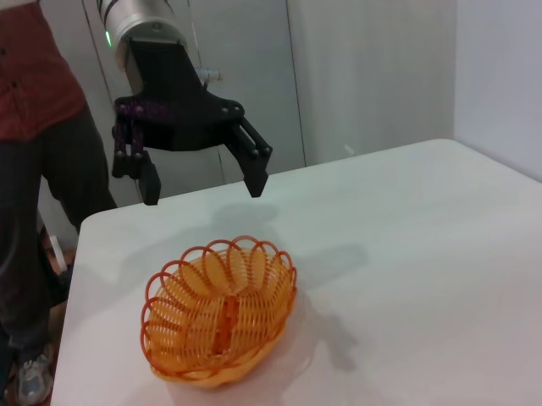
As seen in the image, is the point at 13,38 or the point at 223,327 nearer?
the point at 223,327

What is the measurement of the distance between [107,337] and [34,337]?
1.014 meters

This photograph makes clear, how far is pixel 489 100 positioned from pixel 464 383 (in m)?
0.469

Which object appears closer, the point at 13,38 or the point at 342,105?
the point at 13,38

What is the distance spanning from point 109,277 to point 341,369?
0.986 ft

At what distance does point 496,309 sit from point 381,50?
89.0cm

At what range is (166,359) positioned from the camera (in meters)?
0.417

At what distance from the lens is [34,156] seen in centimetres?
117.0

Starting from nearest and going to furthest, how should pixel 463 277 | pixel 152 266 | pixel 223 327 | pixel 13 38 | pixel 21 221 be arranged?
pixel 223 327 < pixel 463 277 < pixel 152 266 < pixel 13 38 < pixel 21 221

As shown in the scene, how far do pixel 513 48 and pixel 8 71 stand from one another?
936 millimetres

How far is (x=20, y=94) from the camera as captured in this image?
1.089 meters

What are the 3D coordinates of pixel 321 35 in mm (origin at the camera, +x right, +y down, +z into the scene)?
(136, -514, 1566)

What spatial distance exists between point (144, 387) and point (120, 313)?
0.116 metres

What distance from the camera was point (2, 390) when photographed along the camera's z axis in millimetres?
1321

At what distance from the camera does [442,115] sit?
1052mm

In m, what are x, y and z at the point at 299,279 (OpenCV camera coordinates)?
(0.024, 0.081, 0.550)

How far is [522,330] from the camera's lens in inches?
17.66

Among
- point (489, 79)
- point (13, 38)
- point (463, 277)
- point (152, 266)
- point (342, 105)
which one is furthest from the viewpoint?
point (342, 105)

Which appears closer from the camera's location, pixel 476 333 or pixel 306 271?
pixel 476 333

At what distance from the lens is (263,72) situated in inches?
74.05

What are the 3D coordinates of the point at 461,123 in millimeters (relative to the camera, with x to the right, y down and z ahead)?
(291, -129, 816)

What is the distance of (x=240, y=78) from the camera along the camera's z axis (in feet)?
6.158

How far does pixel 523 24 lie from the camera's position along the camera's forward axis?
64.4 centimetres
